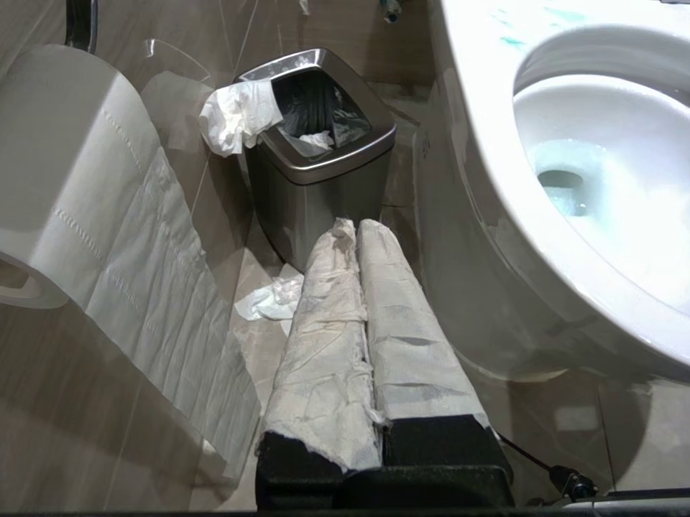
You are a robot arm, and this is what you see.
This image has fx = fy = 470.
### Between the spot at x=335, y=42 and the spot at x=596, y=330, which is nearer the lens? Tell me briefly.
The spot at x=596, y=330, by the look of it.

### Tell me the distance between the camera and the spot at x=616, y=63. Roughly is fine. Tell me briefly.
0.59 m or so.

### From this vantage point, how far off is the spot at x=283, y=228? Roughly is fine. Answer in a sentence.
The camera is 0.72 m from the spot at x=283, y=228.

